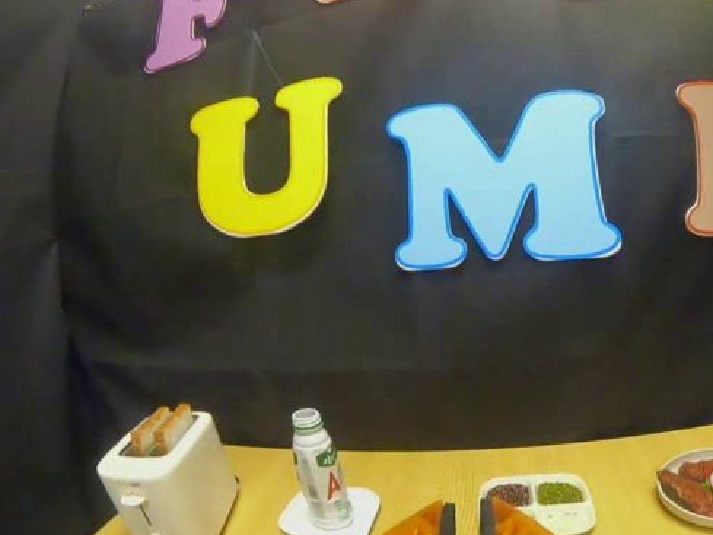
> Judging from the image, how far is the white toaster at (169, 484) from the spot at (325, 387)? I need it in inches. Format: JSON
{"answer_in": 15.6}
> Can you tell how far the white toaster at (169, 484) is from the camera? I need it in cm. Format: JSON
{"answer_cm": 49.3}
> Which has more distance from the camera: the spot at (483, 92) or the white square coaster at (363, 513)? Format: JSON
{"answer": "spot at (483, 92)"}
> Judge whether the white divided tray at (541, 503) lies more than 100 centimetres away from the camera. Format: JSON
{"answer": false}
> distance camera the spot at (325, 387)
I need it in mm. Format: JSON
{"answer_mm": 844}
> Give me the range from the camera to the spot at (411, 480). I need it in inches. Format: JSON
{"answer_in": 27.0}
